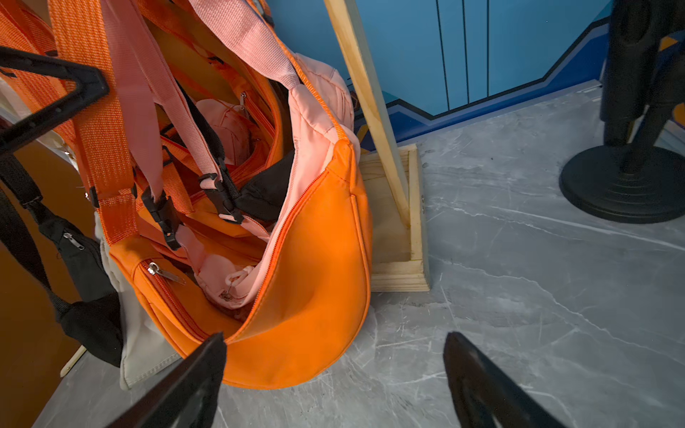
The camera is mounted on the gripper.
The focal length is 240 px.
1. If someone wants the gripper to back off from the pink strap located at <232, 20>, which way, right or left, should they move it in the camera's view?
right
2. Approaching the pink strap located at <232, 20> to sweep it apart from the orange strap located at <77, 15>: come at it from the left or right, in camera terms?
left
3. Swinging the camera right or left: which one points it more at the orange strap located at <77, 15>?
left
